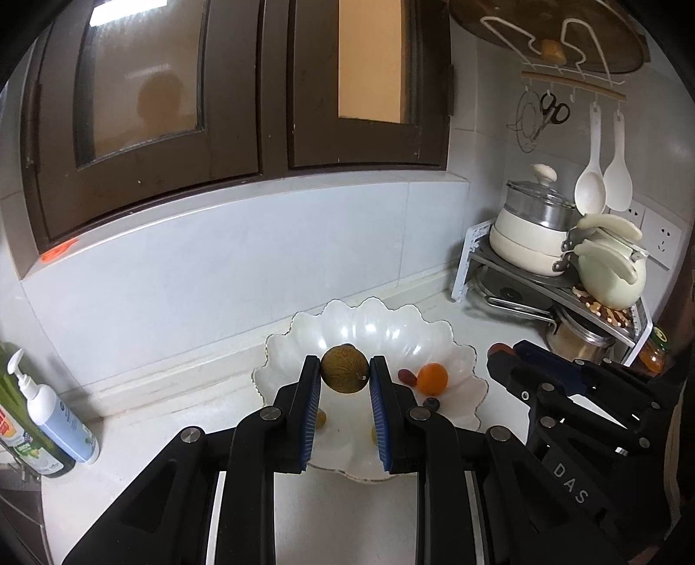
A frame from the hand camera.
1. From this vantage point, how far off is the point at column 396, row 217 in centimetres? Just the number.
42.5
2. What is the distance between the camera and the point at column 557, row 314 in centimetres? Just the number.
38.1
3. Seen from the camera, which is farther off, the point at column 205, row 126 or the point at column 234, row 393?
point at column 234, row 393
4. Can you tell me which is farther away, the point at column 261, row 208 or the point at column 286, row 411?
point at column 261, row 208
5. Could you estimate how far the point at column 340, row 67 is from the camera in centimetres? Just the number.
31.2
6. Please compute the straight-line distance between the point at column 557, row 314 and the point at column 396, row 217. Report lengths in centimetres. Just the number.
35.3
